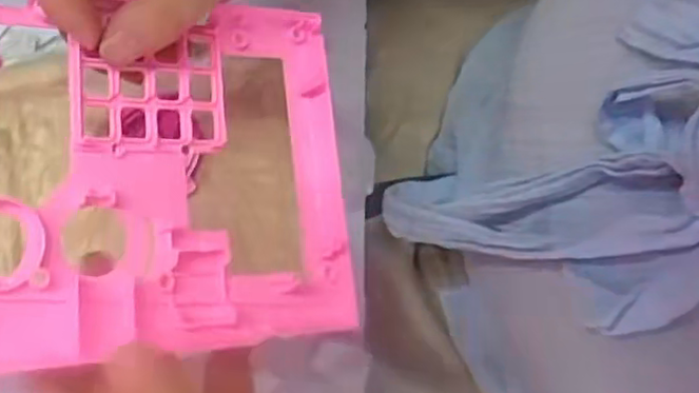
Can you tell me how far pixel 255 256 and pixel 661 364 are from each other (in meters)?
0.175

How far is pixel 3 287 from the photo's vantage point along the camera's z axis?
0.211m

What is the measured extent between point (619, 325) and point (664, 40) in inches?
4.04

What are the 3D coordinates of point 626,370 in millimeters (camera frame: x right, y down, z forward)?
(93, 59, 275)

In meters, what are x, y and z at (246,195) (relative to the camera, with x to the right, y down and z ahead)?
(-0.056, -0.001, 0.355)

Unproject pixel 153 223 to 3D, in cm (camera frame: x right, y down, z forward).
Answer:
(-7.5, 1.1, 25.2)

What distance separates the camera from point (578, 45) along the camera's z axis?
0.314 m

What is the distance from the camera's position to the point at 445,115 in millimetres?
457

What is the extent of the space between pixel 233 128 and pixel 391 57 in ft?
0.486

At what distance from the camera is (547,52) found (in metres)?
0.336

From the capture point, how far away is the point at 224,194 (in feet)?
1.154

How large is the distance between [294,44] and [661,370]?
0.577 ft

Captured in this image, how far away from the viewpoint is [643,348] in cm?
26.9

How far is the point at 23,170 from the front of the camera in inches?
13.10

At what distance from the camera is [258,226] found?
35.5 centimetres

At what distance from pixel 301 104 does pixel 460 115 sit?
16.4 centimetres

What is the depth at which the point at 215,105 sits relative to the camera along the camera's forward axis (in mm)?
265
